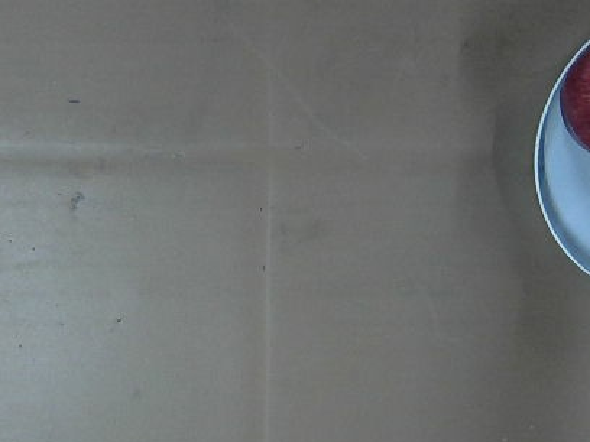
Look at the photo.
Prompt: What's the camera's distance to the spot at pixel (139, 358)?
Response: 429 mm

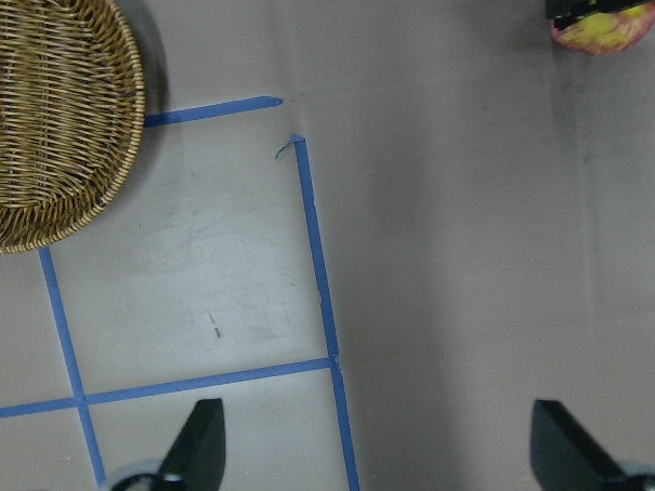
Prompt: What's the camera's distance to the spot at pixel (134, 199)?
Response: 439 mm

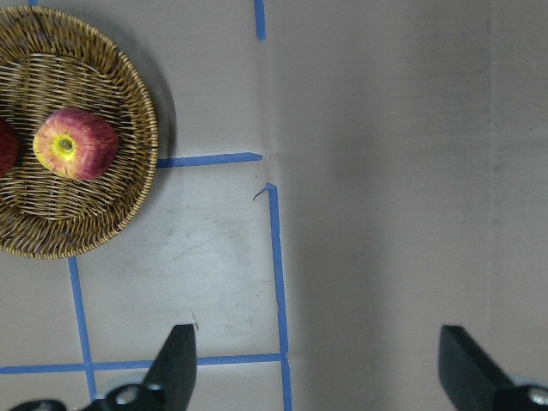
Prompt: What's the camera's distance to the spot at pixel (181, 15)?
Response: 416 mm

